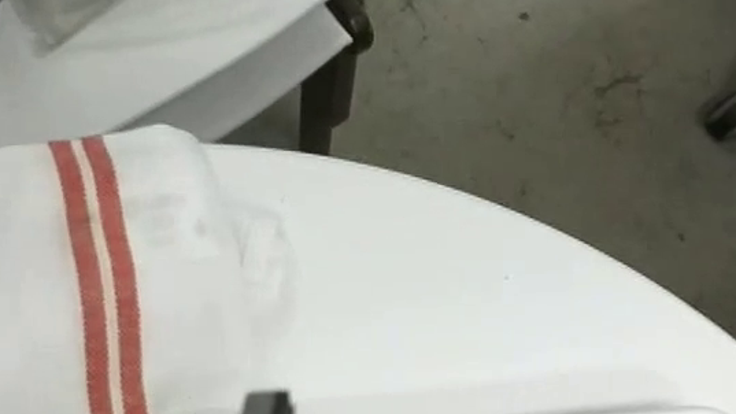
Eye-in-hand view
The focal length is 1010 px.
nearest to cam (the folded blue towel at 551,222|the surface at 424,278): Folded blue towel not visible
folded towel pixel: 0,288
